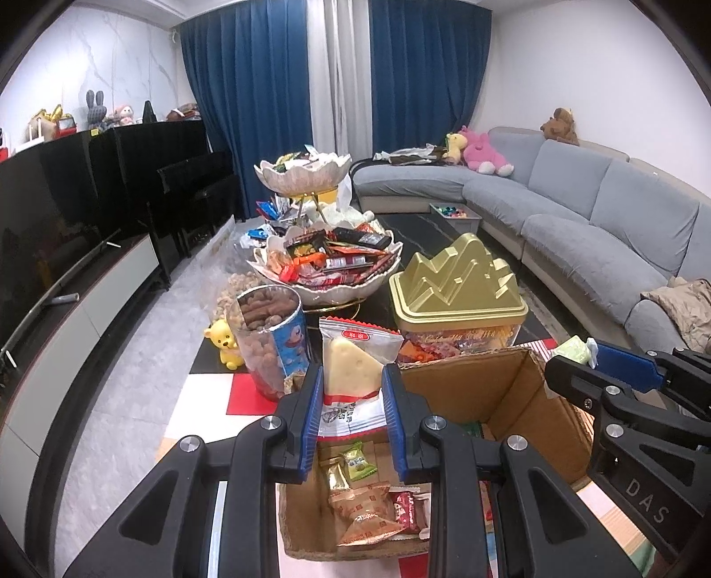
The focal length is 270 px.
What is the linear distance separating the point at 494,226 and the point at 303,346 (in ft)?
4.862

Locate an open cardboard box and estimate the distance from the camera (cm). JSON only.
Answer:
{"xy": [529, 391], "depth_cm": 22.5}

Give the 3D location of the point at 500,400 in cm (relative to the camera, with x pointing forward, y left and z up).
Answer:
(27.4, -17.4, -11.6)

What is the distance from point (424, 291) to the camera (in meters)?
0.356

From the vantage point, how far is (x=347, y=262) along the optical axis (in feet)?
1.471

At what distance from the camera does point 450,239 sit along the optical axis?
810mm

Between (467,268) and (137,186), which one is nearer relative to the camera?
(467,268)

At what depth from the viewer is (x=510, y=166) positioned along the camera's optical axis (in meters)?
1.732

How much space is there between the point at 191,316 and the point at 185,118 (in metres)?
1.877

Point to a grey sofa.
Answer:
[600,231]

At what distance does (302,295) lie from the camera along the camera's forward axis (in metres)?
0.407

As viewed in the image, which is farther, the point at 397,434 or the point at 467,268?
the point at 467,268

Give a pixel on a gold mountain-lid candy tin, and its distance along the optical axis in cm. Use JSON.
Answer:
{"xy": [458, 289], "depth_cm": 34.5}

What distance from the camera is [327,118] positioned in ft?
6.645

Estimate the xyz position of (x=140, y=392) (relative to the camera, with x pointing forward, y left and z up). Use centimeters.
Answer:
(82.1, 86.5, -36.9)

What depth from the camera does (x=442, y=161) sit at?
1975mm

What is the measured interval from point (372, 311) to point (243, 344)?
0.925 ft

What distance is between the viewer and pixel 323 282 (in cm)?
44.1

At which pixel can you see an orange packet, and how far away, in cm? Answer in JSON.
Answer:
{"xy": [362, 516], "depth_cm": 19.2}

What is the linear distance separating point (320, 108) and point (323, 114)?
0.238ft

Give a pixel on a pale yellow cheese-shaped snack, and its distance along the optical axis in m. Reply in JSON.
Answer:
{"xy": [353, 374], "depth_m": 0.119}

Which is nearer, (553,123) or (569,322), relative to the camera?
(569,322)
